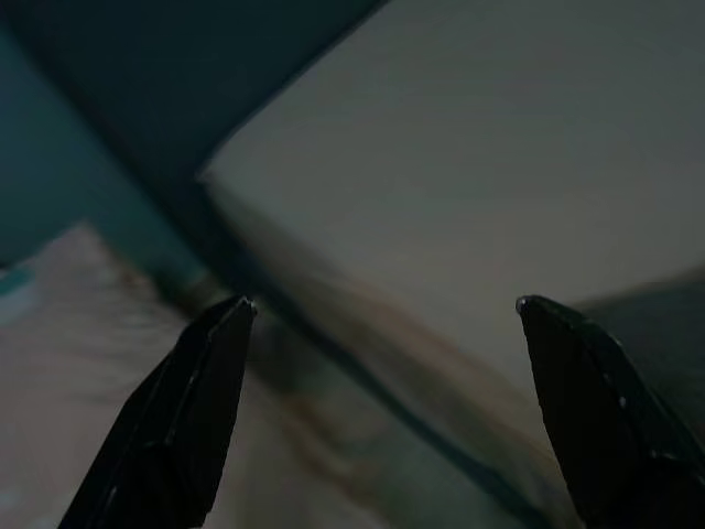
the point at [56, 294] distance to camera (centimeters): 36
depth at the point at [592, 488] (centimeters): 8
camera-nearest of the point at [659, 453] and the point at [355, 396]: point at [659, 453]
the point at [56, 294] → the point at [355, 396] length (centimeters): 54
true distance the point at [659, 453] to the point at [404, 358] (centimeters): 35
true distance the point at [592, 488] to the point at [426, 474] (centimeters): 77
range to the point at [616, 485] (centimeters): 7
